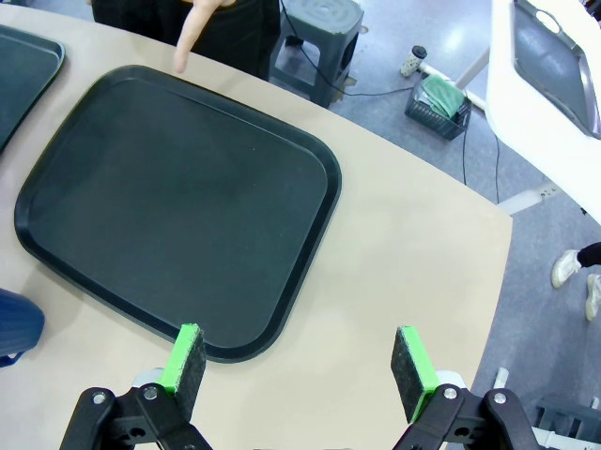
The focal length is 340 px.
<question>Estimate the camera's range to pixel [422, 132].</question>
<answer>4.9 feet</answer>
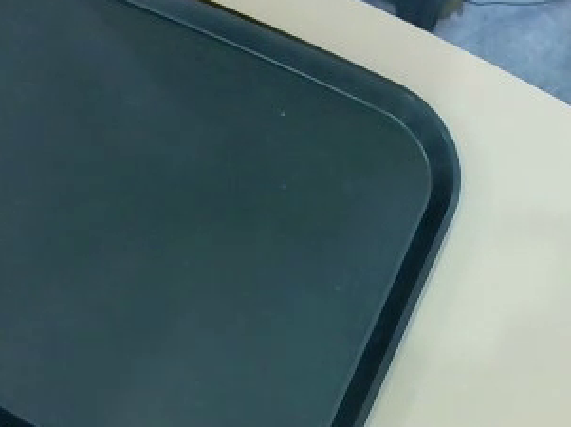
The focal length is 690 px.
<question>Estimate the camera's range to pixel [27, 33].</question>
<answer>1.3 feet</answer>
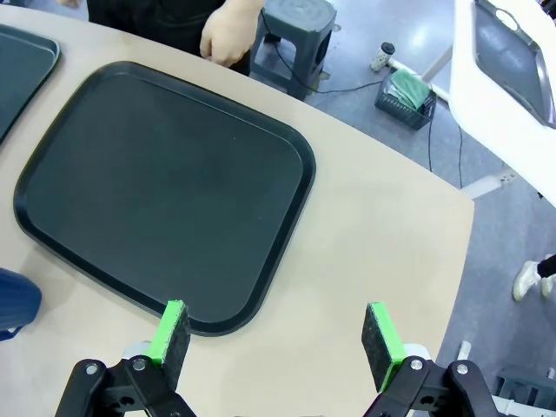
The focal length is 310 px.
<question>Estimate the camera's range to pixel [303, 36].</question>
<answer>3.4 feet</answer>
